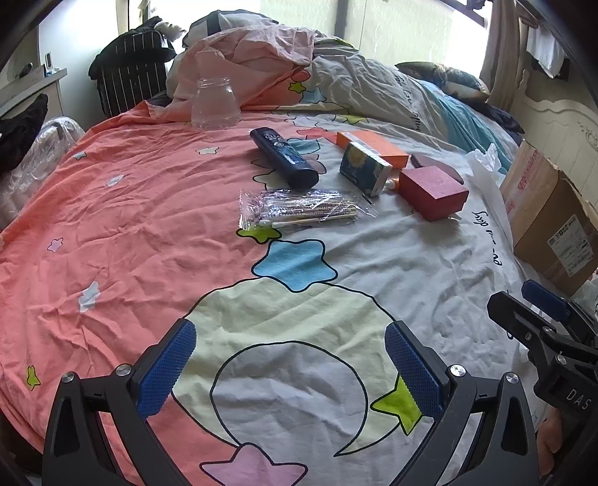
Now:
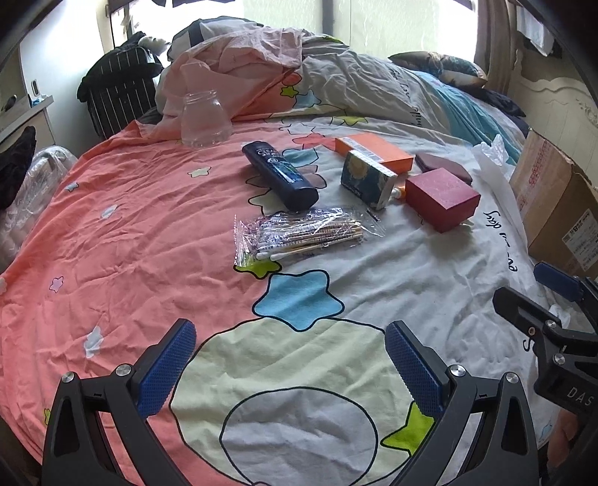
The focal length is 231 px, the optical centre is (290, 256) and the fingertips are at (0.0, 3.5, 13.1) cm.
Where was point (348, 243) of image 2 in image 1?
[343, 220]
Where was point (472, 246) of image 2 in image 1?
[458, 237]
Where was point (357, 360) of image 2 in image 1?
[348, 323]
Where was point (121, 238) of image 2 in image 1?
[126, 203]
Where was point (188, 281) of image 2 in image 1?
[190, 242]
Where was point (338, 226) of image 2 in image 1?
[335, 204]
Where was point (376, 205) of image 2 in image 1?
[370, 192]
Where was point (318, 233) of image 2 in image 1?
[317, 208]
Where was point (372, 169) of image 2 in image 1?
[370, 159]
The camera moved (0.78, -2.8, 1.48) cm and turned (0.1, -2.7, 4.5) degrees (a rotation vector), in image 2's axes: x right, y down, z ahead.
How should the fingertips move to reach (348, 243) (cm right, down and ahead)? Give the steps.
Same point in image 1: (343, 220)
Lens distortion: small
With the camera's turn undone = (343, 220) rotated by (-0.1, 2.7, -4.5) degrees = (352, 215)
Shift in y = 215 - 243 = -28 px
Pixels from centre = 215 - 256 = -41 px
Depth = (focal length × move down - pixels from centre × move ahead) / shift = (231 × (-2.8) - (-41) × 1.48) / (-28) = (-646.8 - (-60.68)) / (-28) = -586.12 / (-28) = 20.9 cm
Right of the camera ≈ 5.4 cm
Down from the camera ≈ -1.2 cm
From the fingertips = (right, down, depth) - fingertips = (5.4, -1.2, 20.9) - (0.0, 3.5, 13.1) = (5.4, -4.7, 7.8) cm
Would the fingertips close on that exact spot? no
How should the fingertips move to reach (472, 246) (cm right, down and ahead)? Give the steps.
Same point in image 1: (458, 237)
Lens distortion: too large to triangulate
Depth ≈ 20.0 cm
Right of the camera ≈ 20.5 cm
Down from the camera ≈ -1.1 cm
From the fingertips = (right, down, depth) - fingertips = (20.5, -1.1, 20.0) - (0.0, 3.5, 13.1) = (20.5, -4.6, 6.9) cm
Would the fingertips close on that exact spot? no
